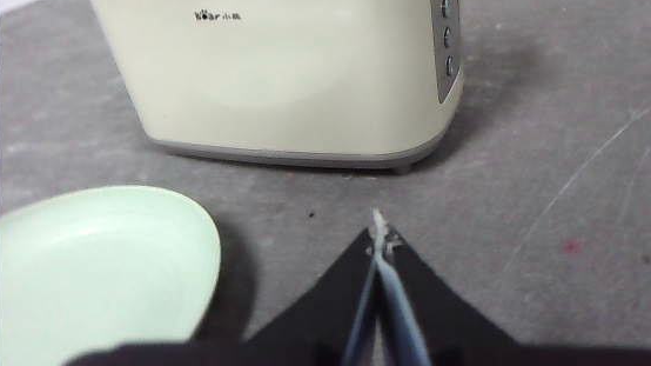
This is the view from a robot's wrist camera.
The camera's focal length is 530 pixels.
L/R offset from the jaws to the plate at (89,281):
left: 16.3 cm
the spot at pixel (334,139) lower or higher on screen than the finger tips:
higher
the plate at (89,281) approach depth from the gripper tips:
13.7 cm
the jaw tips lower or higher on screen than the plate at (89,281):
higher
